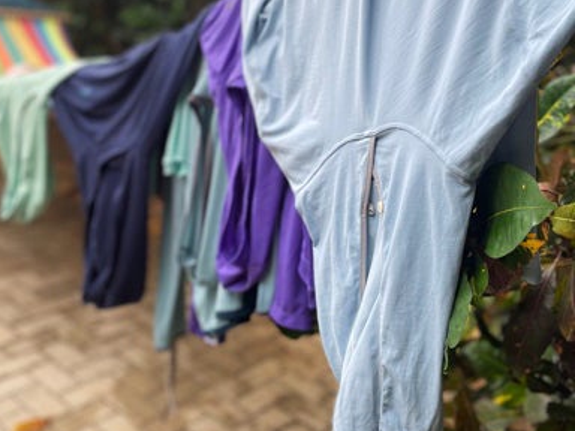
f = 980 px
(1) How much more remote from the camera is the teal shirt at (6, 133) than the navy blue shirt at (122, 153), in metres? Reply in plain English.
Solution: About 0.5 m further away.
(2) Find the distance between the navy blue shirt at (122, 153) and the teal shirt at (6, 133). Answer in metres. Reply in plain English.
Solution: It's about 0.7 m.
(3) which one closer to camera, the surface at (391, 318) or the surface at (21, 346)? Reply in plain English.
Solution: The surface at (391, 318) is closer.
(4) Which is closer to the camera if you compare the surface at (370, 226) and the surface at (129, 401)? Reply in plain English.
Solution: That's the surface at (370, 226).
(5) What distance is there between the surface at (21, 346) and the surface at (129, 401), in metres? Reply in plain English.
Solution: I'd say 0.5 m.
